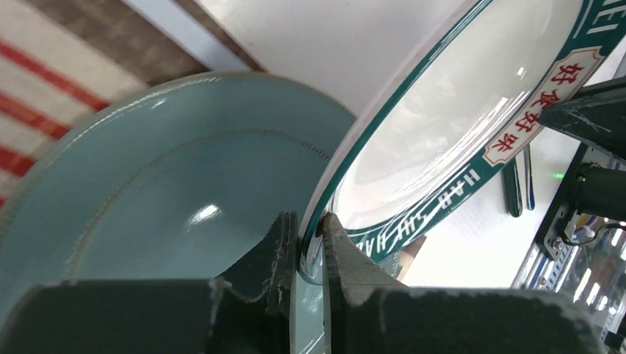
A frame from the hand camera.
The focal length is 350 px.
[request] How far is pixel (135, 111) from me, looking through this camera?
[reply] 14.6 cm
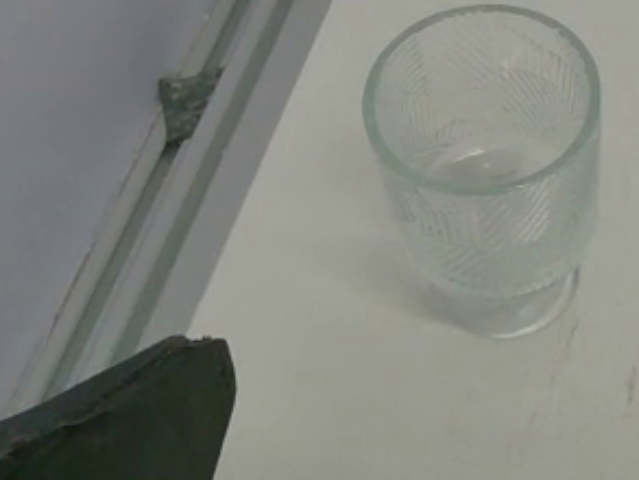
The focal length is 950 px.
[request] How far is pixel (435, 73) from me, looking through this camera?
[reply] 29.3 cm
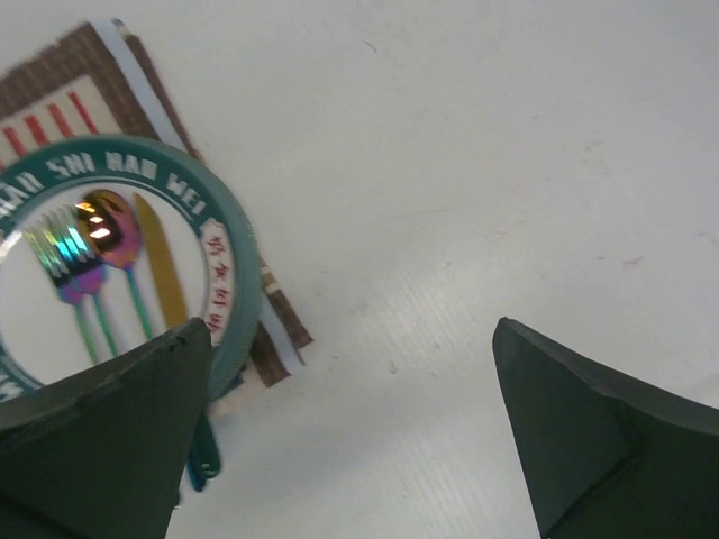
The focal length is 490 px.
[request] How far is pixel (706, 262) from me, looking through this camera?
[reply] 36.8 cm
